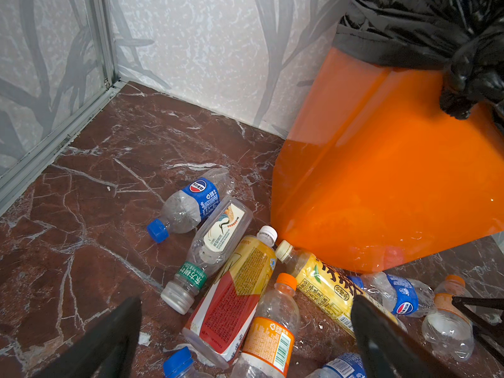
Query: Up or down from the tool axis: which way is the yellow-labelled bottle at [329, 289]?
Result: down
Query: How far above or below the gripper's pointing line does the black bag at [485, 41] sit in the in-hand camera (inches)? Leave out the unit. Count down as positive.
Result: -4.0
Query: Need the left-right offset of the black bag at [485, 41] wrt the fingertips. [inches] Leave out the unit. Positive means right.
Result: +5.1
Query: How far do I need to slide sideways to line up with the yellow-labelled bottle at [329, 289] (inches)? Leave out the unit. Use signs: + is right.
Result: +5.0
